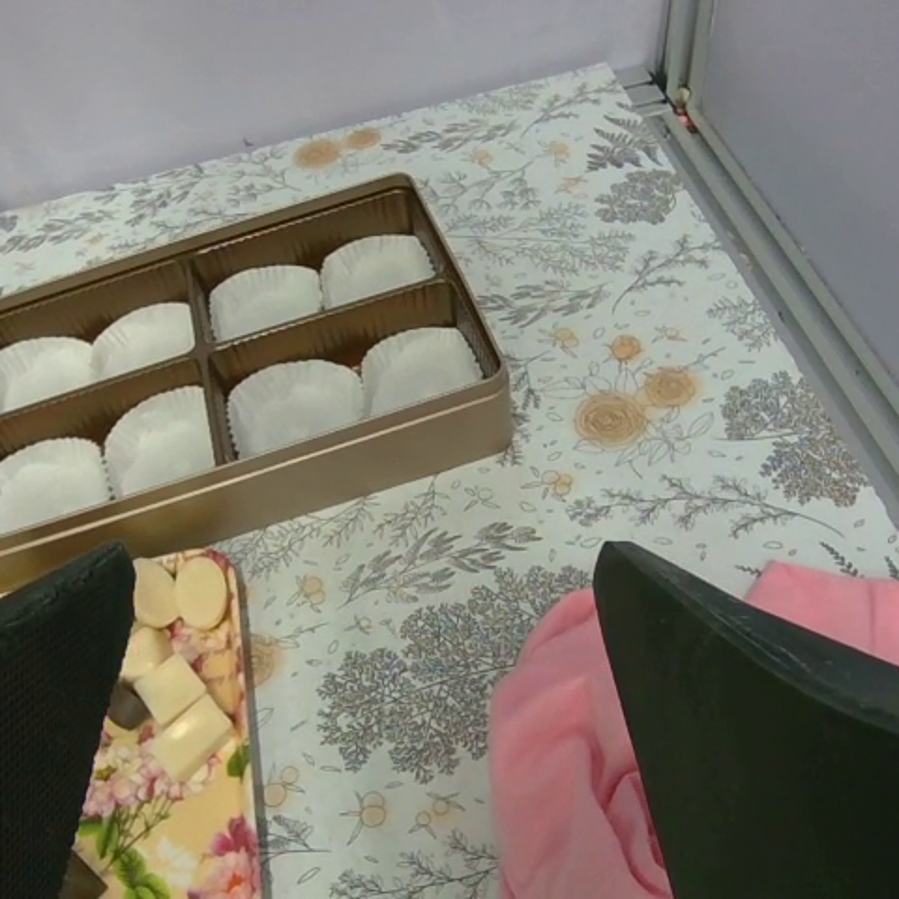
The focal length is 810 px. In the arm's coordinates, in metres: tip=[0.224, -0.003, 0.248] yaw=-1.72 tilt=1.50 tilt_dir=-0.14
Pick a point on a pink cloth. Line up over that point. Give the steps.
Pink cloth: pixel (575, 832)
Going straight down, the gripper lands at: (474, 834)
Error right in the picture ~ 0.039 m
Error up in the picture ~ -0.013 m
Picture right, in the arm's axes = (cos(yaw), sin(yaw)) = (cos(-1.72), sin(-1.72)) = (-0.149, -0.989)
Picture up, in the arm's axes = (-sin(yaw), cos(yaw)) = (0.989, -0.149)
Move = error right * picture right + error up * picture up = 0.039 * (-0.149, -0.989) + (-0.013) * (0.989, -0.149) = (-0.019, -0.037) m
New position = tip + move = (0.224, -0.003) + (-0.019, -0.037) = (0.205, -0.040) m
Distance to move = sqrt((-0.019)**2 + (-0.037)**2) = 0.042 m
Lined up before moving (within 0.02 m)? 0.042 >= 0.02, so no
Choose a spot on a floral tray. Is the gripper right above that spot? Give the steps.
Floral tray: pixel (167, 832)
Going straight down, the gripper lands at: (474, 834)
Error right in the picture ~ -0.138 m
Error up in the picture ~ 0.005 m
Picture right, in the arm's axes = (cos(yaw), sin(yaw)) = (cos(-1.72), sin(-1.72)) = (-0.149, -0.989)
Picture up, in the arm's axes = (-sin(yaw), cos(yaw)) = (0.989, -0.149)
Move = error right * picture right + error up * picture up = -0.138 * (-0.149, -0.989) + 0.005 * (0.989, -0.149) = (0.026, 0.136) m
New position = tip + move = (0.224, -0.003) + (0.026, 0.136) = (0.250, 0.133) m
Distance to move = sqrt(0.026**2 + 0.136**2) = 0.138 m
Lined up (within 0.02 m)? 0.138 >= 0.02, so no
